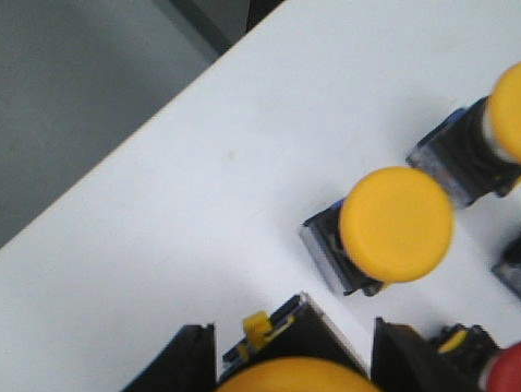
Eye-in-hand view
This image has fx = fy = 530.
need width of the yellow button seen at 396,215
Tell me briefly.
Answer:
That'd be about 3.9 cm.
